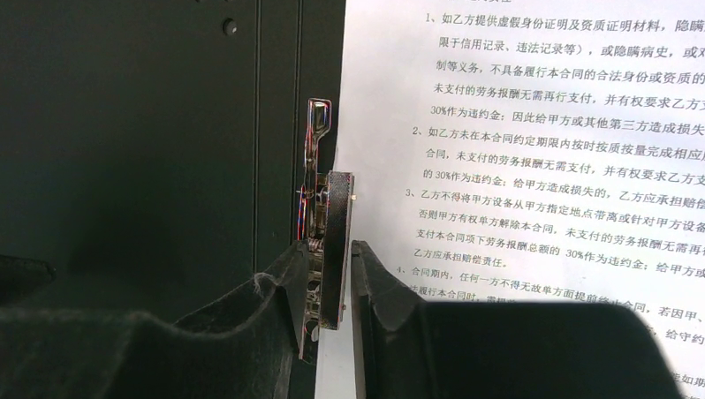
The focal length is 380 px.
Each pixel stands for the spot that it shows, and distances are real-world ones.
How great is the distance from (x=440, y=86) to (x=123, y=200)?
0.176 meters

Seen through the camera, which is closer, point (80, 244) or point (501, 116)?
point (501, 116)

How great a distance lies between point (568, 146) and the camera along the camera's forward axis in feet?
0.496

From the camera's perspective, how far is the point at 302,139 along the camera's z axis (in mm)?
177

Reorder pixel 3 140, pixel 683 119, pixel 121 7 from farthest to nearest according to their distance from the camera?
pixel 3 140, pixel 121 7, pixel 683 119

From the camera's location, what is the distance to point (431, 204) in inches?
6.58

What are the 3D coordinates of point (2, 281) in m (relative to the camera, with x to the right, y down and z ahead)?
(-0.189, 0.044, 0.201)

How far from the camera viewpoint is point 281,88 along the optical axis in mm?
175

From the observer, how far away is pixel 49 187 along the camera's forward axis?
21.8cm

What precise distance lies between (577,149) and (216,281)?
180 millimetres

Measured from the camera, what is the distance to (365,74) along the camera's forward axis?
0.164 meters

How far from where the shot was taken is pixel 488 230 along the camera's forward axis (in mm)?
164

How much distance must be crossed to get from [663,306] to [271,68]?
193 mm

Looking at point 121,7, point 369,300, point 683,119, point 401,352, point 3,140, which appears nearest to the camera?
point 401,352

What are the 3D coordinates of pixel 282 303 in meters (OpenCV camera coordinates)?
(-0.018, 0.027, 0.098)

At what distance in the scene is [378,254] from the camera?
0.176 metres

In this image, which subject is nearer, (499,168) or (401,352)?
(401,352)

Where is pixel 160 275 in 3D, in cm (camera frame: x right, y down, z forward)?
(-10.7, 4.3, 21.0)

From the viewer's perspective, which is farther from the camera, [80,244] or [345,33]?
[80,244]

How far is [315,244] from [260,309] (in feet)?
0.302

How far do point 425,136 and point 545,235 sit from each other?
6.5cm

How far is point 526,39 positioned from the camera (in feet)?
0.486

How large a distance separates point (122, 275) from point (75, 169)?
65 mm
